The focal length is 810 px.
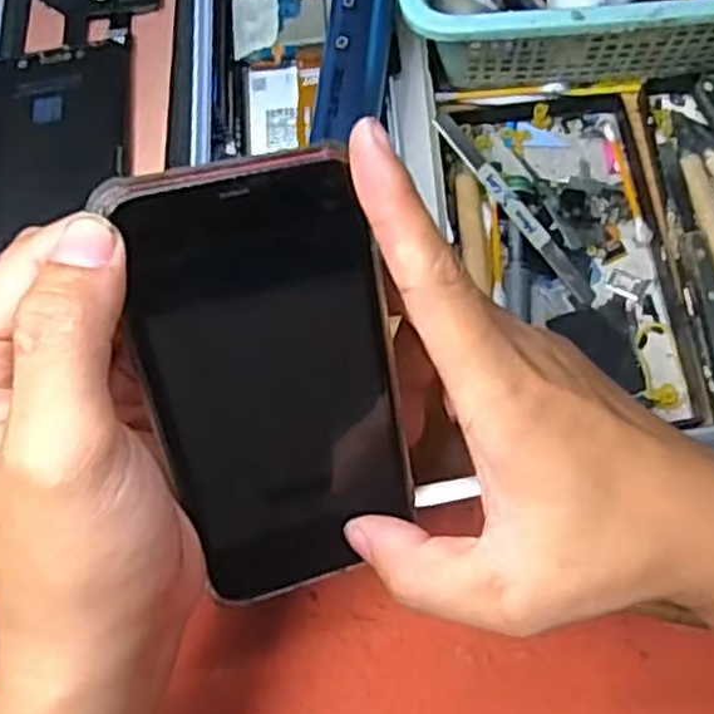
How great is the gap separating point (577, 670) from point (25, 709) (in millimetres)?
199

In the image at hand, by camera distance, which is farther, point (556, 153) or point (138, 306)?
point (556, 153)

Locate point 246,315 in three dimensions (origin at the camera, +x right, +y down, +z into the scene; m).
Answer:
(-0.033, -0.013, 0.248)

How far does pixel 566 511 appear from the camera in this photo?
0.236m

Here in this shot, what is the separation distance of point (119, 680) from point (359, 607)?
0.408ft

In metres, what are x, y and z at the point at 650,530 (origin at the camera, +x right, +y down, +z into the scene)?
(0.088, 0.052, 0.237)

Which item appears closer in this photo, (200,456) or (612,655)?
(200,456)

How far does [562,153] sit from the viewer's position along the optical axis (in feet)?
1.307

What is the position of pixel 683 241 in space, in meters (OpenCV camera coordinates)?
(0.152, -0.054, 0.363)

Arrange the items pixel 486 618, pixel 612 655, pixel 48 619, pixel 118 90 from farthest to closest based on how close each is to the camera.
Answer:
1. pixel 118 90
2. pixel 612 655
3. pixel 486 618
4. pixel 48 619

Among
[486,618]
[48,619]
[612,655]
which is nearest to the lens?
[48,619]

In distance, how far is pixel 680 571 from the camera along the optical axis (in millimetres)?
237

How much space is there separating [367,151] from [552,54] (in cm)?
20.3

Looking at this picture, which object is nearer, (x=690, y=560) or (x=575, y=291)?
(x=690, y=560)

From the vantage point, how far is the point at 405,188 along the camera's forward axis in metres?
0.228

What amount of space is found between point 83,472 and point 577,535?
0.137 metres

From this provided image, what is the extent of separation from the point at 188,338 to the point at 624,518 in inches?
5.51

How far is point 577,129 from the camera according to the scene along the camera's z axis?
40.2cm

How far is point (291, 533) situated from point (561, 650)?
0.405 ft

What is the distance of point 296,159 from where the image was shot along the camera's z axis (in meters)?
0.227

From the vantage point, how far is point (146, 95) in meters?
0.366

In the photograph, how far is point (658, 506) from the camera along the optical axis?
238 millimetres

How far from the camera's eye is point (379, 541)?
262 millimetres
